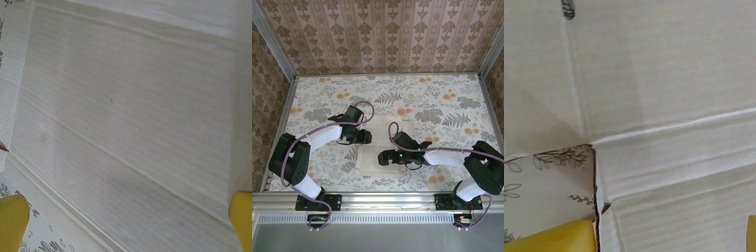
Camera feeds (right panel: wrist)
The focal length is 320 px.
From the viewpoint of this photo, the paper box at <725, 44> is 12 cm away.
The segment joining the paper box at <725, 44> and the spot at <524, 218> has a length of 10 cm.
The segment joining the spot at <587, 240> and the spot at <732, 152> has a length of 8 cm.
